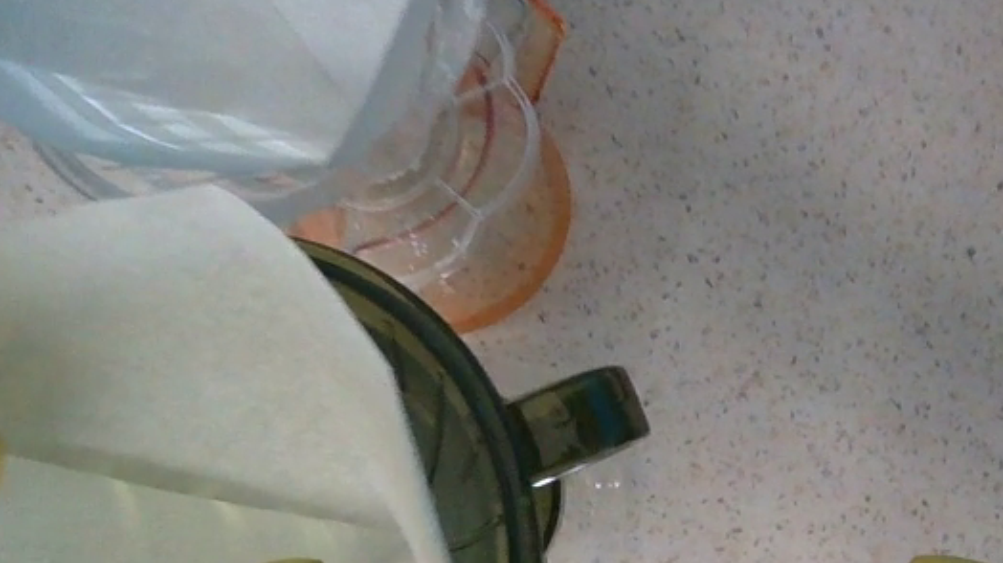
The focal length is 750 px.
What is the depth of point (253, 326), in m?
0.109
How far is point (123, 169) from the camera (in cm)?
14.7
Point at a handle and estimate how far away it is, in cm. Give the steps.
Location: (586, 416)
Opposite edges: (532, 440), (637, 398)
Span in the image = √((637 - 532)² + (440 - 398)²) = 113 px
Real span ≈ 1.9 cm
Depth = focal length × real span / span in the image = 750 × 1.9 / 113 = 12.6 cm
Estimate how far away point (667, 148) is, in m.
0.315
